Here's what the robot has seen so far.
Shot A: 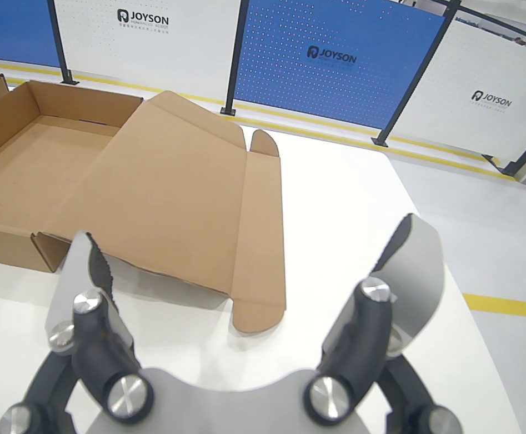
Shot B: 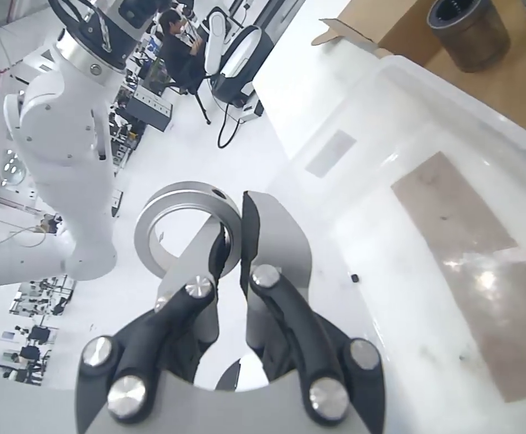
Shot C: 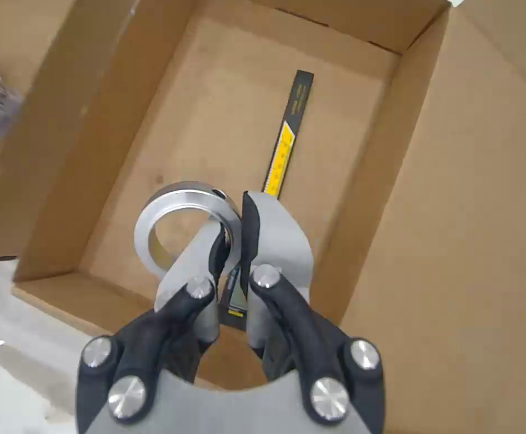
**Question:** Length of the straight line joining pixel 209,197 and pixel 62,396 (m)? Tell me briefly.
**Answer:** Estimated: 0.25 meters.

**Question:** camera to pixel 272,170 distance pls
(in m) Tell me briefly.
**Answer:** Pixel 272,170 sits about 0.23 meters away.

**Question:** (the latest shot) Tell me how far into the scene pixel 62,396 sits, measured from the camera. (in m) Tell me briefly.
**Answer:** Close to 0.21 meters.

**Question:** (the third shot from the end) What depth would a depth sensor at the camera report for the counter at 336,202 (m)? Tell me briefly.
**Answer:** Around 0.47 meters.

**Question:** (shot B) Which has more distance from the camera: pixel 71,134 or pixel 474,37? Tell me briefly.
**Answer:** Pixel 71,134, it's more distant.

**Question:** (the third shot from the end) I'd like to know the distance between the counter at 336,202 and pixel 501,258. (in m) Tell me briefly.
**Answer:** Straight line: 1.95 meters.

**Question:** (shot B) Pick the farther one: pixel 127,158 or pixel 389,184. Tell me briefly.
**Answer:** That's pixel 127,158.

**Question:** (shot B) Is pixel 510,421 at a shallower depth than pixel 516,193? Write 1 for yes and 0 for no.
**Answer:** 1

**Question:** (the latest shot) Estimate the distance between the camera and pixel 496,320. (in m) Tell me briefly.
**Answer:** Estimated at 0.21 meters.

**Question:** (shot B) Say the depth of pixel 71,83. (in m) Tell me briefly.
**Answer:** That's 0.28 meters.

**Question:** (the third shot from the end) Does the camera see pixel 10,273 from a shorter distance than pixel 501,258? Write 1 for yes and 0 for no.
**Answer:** 1

